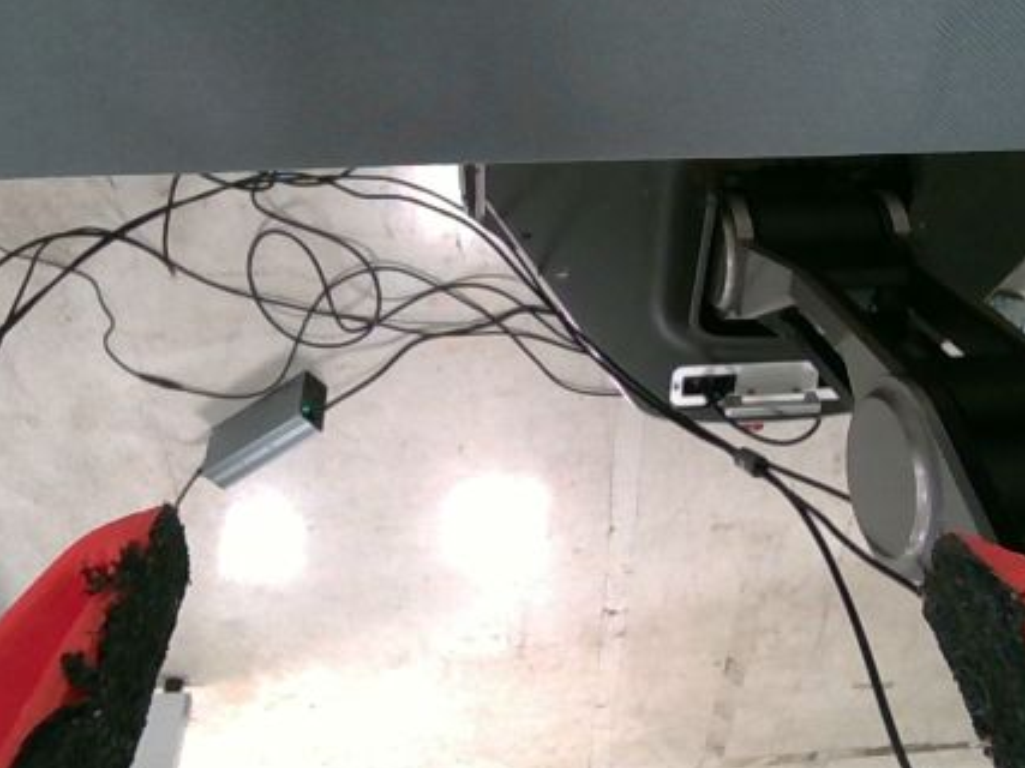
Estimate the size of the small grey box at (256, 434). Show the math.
True span ≈ 22.5 cm
Edges: (201, 470), (324, 392)
Span in pixels = sqrt((324 - 201)^2 + (470 - 392)^2) = 146 px
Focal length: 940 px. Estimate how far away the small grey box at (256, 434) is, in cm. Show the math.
Depth = focal length * true span / span in pixels = 940 * 22.5 / 146 = 144.9 cm
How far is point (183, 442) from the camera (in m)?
1.546
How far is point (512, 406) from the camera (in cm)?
151.6
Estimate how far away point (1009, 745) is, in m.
0.084
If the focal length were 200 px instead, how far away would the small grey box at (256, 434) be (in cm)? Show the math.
Depth = focal length * true span / span in pixels = 200 * 22.5 / 146 = 30.8 cm
